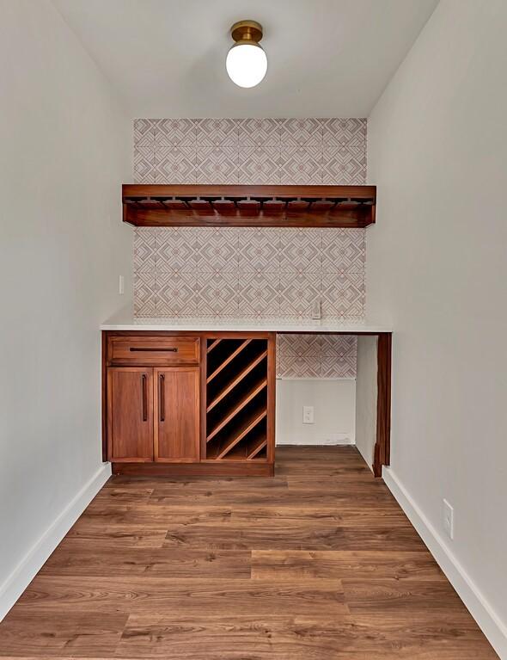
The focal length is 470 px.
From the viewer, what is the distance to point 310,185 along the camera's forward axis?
311 centimetres

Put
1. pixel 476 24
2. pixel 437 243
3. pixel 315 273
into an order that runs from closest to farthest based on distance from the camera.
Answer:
pixel 476 24
pixel 437 243
pixel 315 273

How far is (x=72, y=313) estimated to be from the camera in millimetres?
2223

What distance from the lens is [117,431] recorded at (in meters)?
2.72

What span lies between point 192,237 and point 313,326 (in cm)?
116

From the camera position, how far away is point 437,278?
1958 mm

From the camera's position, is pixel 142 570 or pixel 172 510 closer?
pixel 142 570

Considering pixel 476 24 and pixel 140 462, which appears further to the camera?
pixel 140 462

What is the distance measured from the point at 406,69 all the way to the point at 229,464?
2379 mm

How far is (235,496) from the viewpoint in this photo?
2508 millimetres

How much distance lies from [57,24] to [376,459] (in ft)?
8.94

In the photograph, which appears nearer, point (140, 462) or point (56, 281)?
point (56, 281)

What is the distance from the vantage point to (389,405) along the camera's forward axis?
267 centimetres

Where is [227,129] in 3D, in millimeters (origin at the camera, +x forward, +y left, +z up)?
(3289, 185, 1416)

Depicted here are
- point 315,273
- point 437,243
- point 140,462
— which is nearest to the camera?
point 437,243

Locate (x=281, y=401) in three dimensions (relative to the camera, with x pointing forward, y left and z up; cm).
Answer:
(337, -20, -52)

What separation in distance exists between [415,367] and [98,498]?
1776 mm

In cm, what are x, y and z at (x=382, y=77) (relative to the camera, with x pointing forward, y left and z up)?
(266, -74, 145)

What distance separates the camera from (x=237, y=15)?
207 cm

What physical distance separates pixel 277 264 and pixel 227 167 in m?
0.78

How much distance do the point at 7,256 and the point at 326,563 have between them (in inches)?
65.7

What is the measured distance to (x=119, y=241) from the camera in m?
2.97

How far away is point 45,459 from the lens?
192 cm
